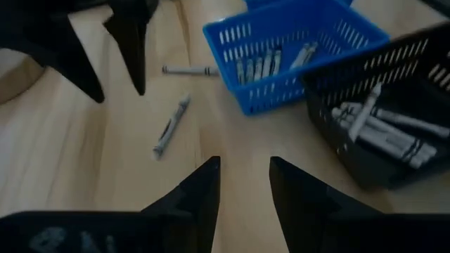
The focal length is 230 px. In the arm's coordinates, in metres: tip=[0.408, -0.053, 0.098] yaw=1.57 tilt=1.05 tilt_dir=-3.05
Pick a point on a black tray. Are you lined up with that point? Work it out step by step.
Black tray: at (394, 119)
Going straight down, the gripper lands at: (259, 227)
Error right in the image: about 0.133 m
Error up in the image: about 0.085 m
Image right, in the arm's axes = (cos(yaw), sin(yaw)) = (cos(1.57), sin(1.57)) = (0.001, 1.000)
Image up, in the arm's axes = (-sin(yaw), cos(yaw)) = (-1.000, 0.001)
Move = error right * image right + error up * image up = 0.133 * (0.001, 1.000) + 0.085 * (-1.000, 0.001) = (-0.085, 0.133) m
Goal = tip + move = (0.408, -0.053) + (-0.085, 0.133) = (0.323, 0.080) m
Distance to move = sqrt((-0.085)^2 + 0.133^2) = 0.158 m
Lined up (within 0.02 m)? 0.158 >= 0.02, so no
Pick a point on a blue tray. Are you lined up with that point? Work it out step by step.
Blue tray: at (295, 56)
Going straight down, the gripper lands at: (259, 227)
Error right in the image: about 0.064 m
Error up in the image: about 0.194 m
Image right, in the arm's axes = (cos(yaw), sin(yaw)) = (cos(1.57), sin(1.57)) = (0.001, 1.000)
Image up, in the arm's axes = (-sin(yaw), cos(yaw)) = (-1.000, 0.001)
Move = error right * image right + error up * image up = 0.064 * (0.001, 1.000) + 0.194 * (-1.000, 0.001) = (-0.194, 0.064) m
Goal = tip + move = (0.408, -0.053) + (-0.194, 0.064) = (0.214, 0.011) m
Distance to move = sqrt((-0.194)^2 + 0.064^2) = 0.204 m
Lined up (within 0.02 m)? 0.204 >= 0.02, so no
